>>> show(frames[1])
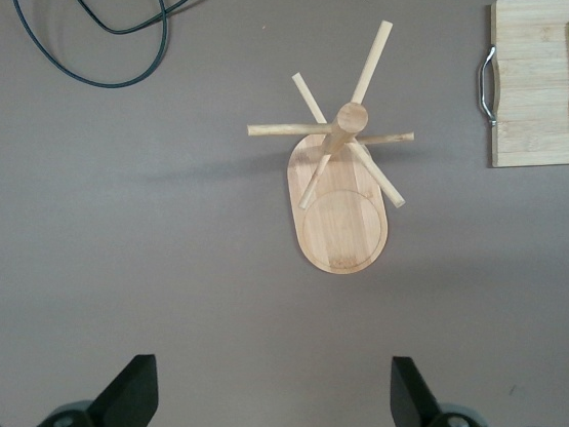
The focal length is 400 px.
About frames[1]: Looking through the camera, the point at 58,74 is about 24.1 inches away.
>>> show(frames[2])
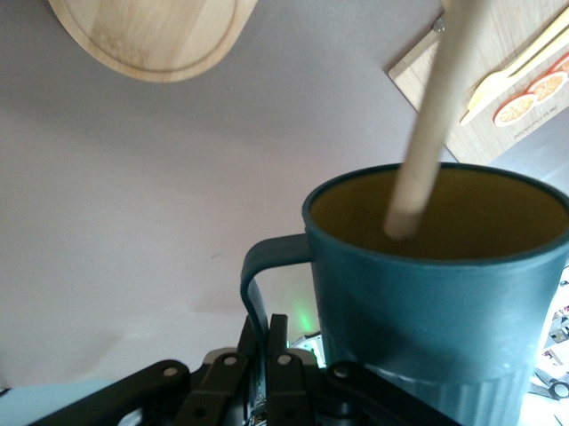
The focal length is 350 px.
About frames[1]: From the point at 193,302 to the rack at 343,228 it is 10.3 inches.
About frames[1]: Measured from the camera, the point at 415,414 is 4.5 inches away.
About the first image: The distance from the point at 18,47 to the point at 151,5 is 8.2 inches.
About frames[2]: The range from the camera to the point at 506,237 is 4.6 inches.
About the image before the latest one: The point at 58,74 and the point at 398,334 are 25.8 inches apart.
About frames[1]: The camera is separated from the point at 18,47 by 24.1 inches.
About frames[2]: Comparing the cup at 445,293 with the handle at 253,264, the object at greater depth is the handle.
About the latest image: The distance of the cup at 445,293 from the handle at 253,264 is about 2.3 inches.
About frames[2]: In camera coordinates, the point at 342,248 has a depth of 3.6 inches.
